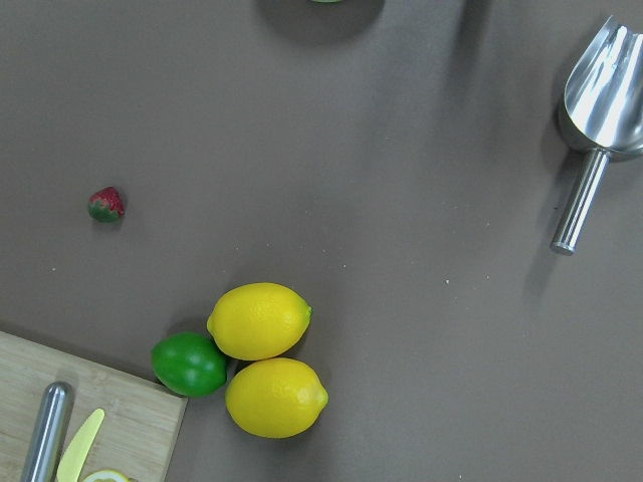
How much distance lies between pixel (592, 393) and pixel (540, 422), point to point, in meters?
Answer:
Around 0.053 meters, point to point.
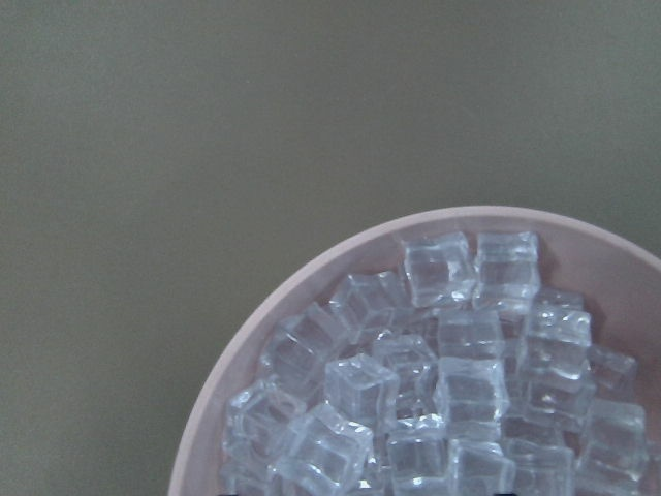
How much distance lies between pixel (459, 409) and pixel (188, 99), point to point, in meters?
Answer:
Around 0.202 meters, point to point.
